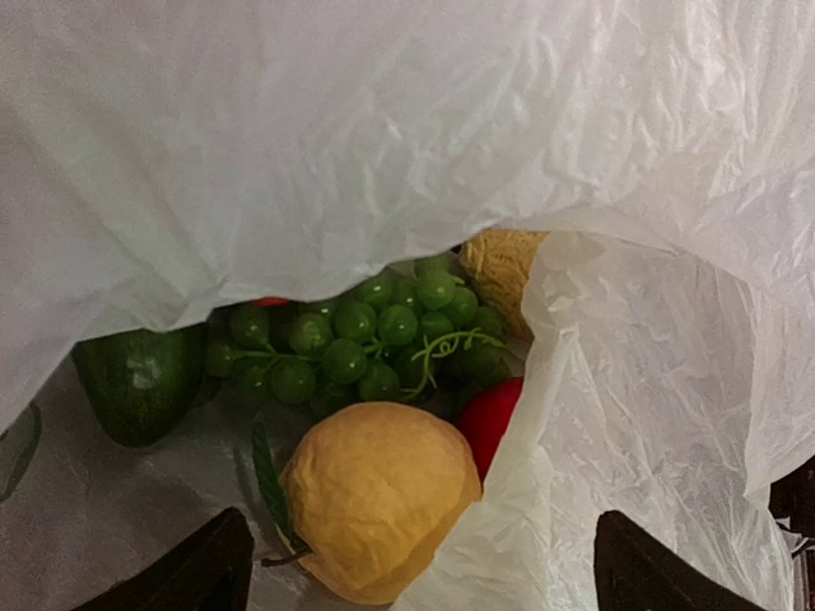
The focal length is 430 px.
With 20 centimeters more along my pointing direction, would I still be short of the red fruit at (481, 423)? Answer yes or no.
no

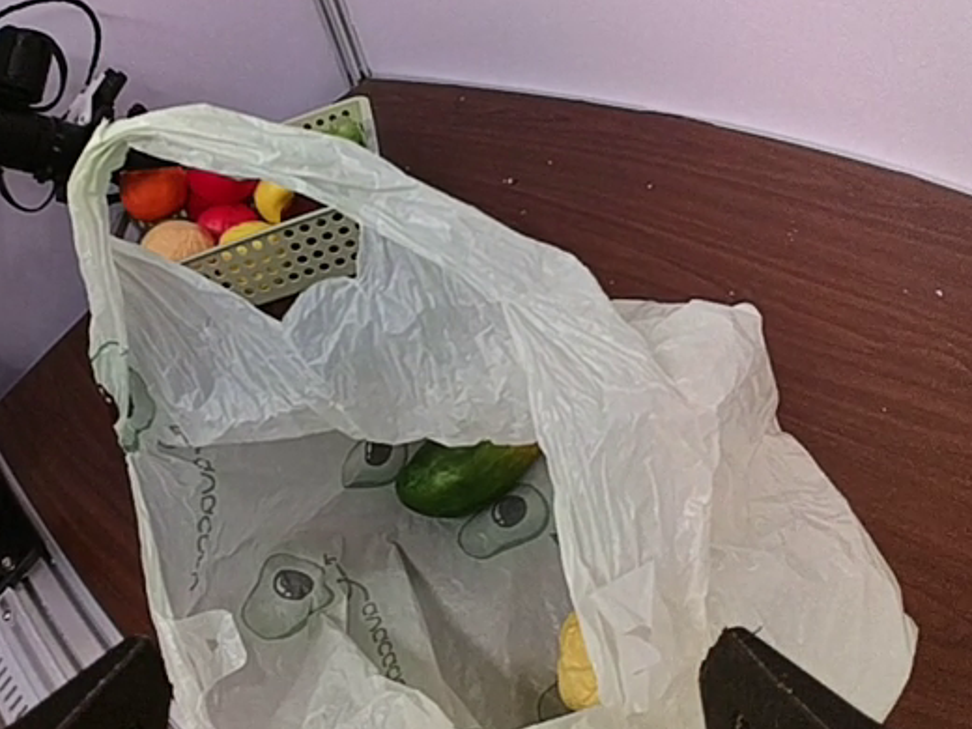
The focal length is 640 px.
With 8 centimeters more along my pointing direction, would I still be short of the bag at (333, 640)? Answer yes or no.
yes

